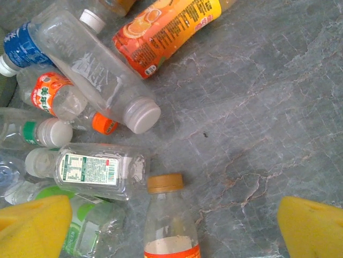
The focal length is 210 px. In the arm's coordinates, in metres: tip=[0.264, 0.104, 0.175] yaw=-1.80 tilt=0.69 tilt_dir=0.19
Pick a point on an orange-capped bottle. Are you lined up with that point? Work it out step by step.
Orange-capped bottle: pixel (167, 212)
Where the gripper would land if lowered straight down: (217, 178)
Error right in the image ≈ -0.046 m
Error up in the image ≈ -0.031 m
Image right, in the arm's axes = (cos(yaw), sin(yaw)) = (cos(-1.80), sin(-1.80)) = (-0.227, -0.974)
Image up, in the arm's axes = (-sin(yaw), cos(yaw)) = (0.974, -0.227)
Move = error right × image right + error up × image up = -0.046 × (-0.227, -0.974) + (-0.031) × (0.974, -0.227) = (-0.020, 0.052) m
New position = tip + move = (0.264, 0.104) + (-0.020, 0.052) = (0.244, 0.156) m
Length of the move = √((-0.020)² + 0.052²) = 0.056 m
Lined up (within 0.02 m)? 0.056 ≥ 0.02, so no
